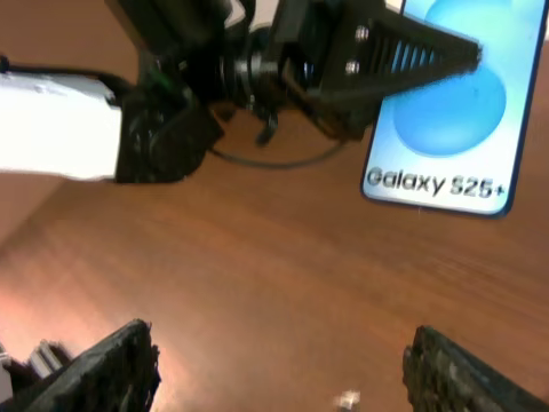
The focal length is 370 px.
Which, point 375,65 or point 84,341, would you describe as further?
point 84,341

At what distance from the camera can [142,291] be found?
55.0 cm

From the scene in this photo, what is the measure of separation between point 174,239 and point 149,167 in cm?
34.4

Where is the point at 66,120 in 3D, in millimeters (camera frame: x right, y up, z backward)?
(-124, 51, -224)

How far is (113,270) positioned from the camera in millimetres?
603

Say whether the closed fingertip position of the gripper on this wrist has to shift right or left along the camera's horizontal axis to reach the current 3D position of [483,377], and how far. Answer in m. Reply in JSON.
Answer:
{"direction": "right", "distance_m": 0.035}

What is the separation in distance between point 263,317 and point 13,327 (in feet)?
1.494

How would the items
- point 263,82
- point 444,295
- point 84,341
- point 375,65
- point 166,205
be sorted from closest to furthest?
1. point 375,65
2. point 263,82
3. point 444,295
4. point 84,341
5. point 166,205

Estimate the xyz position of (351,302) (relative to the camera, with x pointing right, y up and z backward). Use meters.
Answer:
(0.086, -0.108, -0.412)

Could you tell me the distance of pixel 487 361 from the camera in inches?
12.93

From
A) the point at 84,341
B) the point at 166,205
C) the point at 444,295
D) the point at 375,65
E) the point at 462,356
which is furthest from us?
the point at 166,205

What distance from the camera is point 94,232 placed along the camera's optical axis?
68.5cm

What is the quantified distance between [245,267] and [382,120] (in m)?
0.333

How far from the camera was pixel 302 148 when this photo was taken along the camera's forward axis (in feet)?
1.954

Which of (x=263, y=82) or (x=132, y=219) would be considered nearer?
(x=263, y=82)

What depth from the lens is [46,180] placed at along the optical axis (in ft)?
2.731

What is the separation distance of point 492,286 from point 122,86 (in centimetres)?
37.6

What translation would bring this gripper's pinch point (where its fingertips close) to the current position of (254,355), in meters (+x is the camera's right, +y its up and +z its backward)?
(-0.025, -0.135, -0.327)

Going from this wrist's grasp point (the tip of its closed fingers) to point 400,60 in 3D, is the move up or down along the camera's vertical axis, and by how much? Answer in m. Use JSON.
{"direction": "up", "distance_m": 0.116}

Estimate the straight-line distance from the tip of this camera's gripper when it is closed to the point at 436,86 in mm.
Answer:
169

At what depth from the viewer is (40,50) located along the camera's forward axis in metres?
0.762

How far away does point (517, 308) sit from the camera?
34.3 centimetres

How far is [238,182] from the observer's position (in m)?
0.608

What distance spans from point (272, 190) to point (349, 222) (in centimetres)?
14.1

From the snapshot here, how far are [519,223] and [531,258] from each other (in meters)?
0.041

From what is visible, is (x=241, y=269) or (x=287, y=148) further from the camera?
(x=287, y=148)

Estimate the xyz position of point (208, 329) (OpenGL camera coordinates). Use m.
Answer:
(-0.082, -0.154, -0.467)
